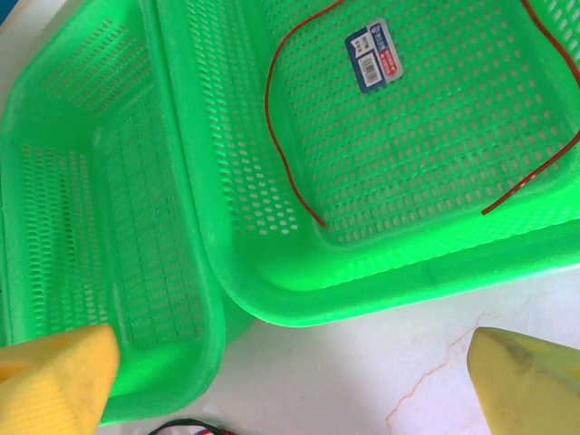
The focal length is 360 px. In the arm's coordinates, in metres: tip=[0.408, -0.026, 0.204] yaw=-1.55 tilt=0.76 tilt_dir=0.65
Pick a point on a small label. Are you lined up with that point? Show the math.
Small label: at (372, 49)
Spot straight below the gripper: (385, 307)
Gap right in the image: about -0.027 m
Gap up in the image: about 0.191 m
Image right, in the arm's axes = (cos(yaw), sin(yaw)) = (cos(-1.55), sin(-1.55)) = (0.021, -1.000)
Image up, in the arm's axes = (-sin(yaw), cos(yaw)) = (1.000, 0.021)
Move = gap right * image right + gap up * image up = -0.027 * (0.021, -1.000) + 0.191 * (1.000, 0.021) = (0.190, 0.031) m
Target = tip + move = (0.408, -0.026) + (0.190, 0.031) = (0.598, 0.005) m
Distance to move = sqrt(0.190^2 + 0.031^2) = 0.193 m
Lined up (within 0.02 m)? 0.193 >= 0.02, so no
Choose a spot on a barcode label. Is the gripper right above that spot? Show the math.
Barcode label: at (369, 67)
Spot straight below the gripper: (385, 307)
Gap right in the image: about -0.030 m
Gap up in the image: about 0.177 m
Image right, in the arm's axes = (cos(yaw), sin(yaw)) = (cos(-1.55), sin(-1.55)) = (0.021, -1.000)
Image up, in the arm's axes = (-sin(yaw), cos(yaw)) = (1.000, 0.021)
Move = gap right * image right + gap up * image up = -0.030 * (0.021, -1.000) + 0.177 * (1.000, 0.021) = (0.176, 0.034) m
Target = tip + move = (0.408, -0.026) + (0.176, 0.034) = (0.584, 0.008) m
Distance to move = sqrt(0.176^2 + 0.034^2) = 0.179 m
Lined up (within 0.02 m)? 0.179 >= 0.02, so no
